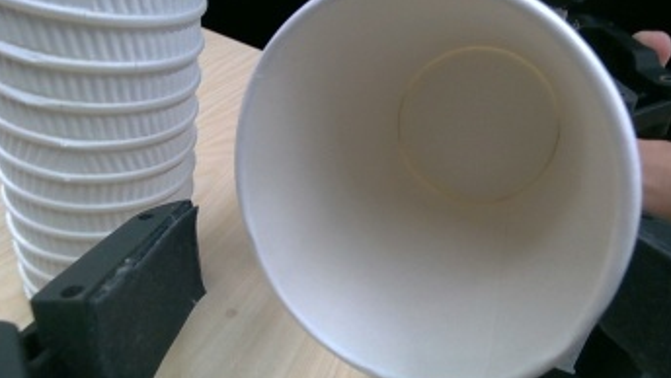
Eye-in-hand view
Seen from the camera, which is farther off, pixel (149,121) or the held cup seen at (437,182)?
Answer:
pixel (149,121)
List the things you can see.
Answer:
White cups, black gripper parts, a wooden surface, part of a hand
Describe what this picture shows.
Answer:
An empty white cup is tilted with its open end toward the camera, next to a stack of white cups on a light wooden surface, with black gripper parts and part of a person's hand at the edges.
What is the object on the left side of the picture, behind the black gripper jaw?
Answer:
It is a stack of white ribbed cups.
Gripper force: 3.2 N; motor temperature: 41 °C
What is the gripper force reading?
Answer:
3.2 N
